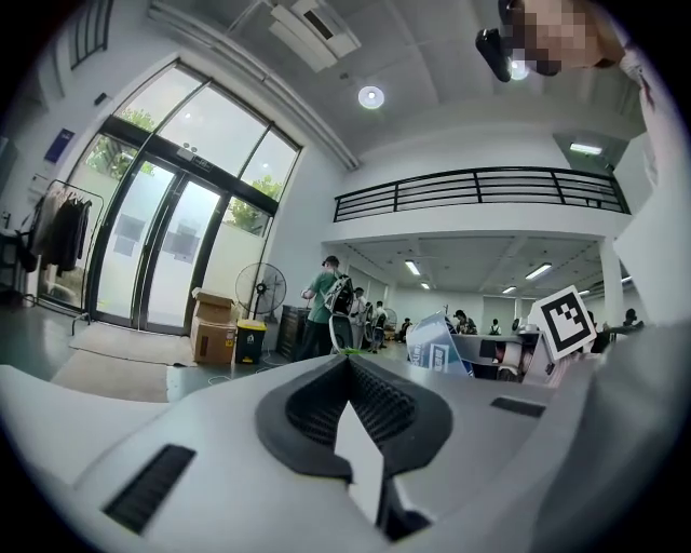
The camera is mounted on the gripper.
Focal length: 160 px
(1) Give me the depth of point 444,239. [meters] Roughly is fine.
Solution: 2.9 metres
(2) Give me the depth of point 307,161. [meters] Roughly is fine.
Solution: 3.1 metres
(3) Give me the depth of point 430,291. [meters] Roughly is fine.
Solution: 5.5 metres
(4) Give me the depth of point 446,143. [meters] Roughly is fine.
Solution: 2.5 metres
(5) Give me the depth of point 479,261. [meters] Roughly is fine.
Solution: 3.2 metres
